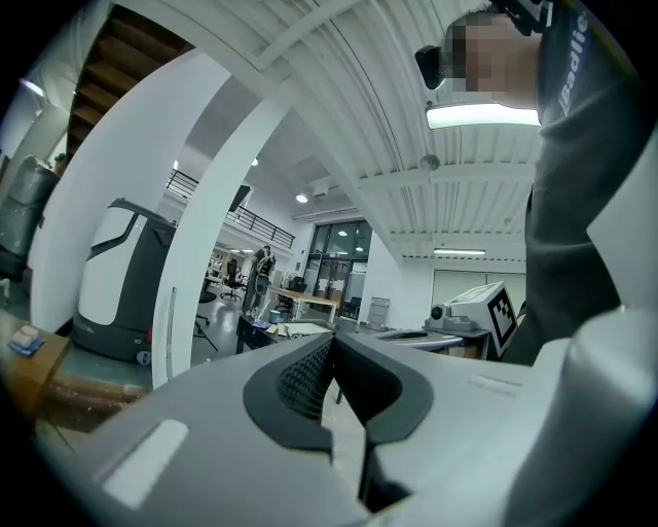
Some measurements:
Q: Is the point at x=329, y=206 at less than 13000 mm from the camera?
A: yep
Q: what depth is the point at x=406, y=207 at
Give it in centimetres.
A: 257.2 cm
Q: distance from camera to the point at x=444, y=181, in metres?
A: 1.536 m
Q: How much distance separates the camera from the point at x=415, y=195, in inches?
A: 87.1 in
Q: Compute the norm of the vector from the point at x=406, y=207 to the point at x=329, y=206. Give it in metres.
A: 5.123 m
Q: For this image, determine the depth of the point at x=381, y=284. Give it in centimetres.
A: 535.5 cm
